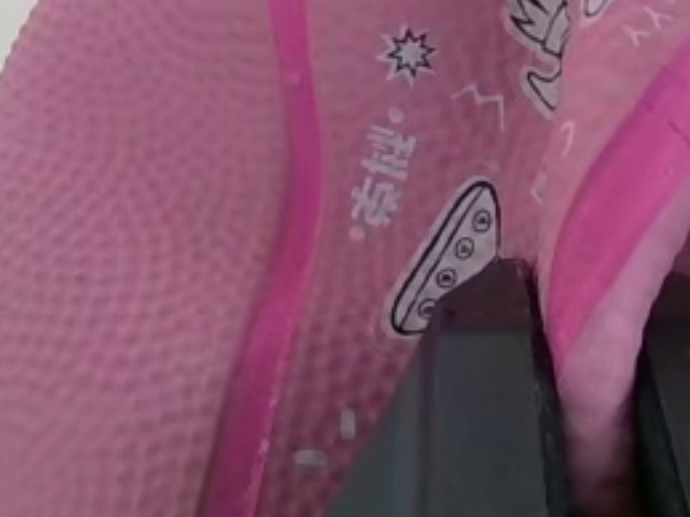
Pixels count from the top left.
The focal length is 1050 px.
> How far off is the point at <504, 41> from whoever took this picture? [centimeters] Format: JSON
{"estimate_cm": 11.5}
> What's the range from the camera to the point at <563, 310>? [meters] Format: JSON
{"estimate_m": 0.076}
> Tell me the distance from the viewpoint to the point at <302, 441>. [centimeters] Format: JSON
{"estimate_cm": 10.8}
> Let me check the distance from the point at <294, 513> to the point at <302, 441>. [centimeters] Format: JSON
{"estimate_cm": 0.7}
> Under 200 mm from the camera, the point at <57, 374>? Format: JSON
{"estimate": true}
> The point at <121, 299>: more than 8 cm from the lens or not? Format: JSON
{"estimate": true}
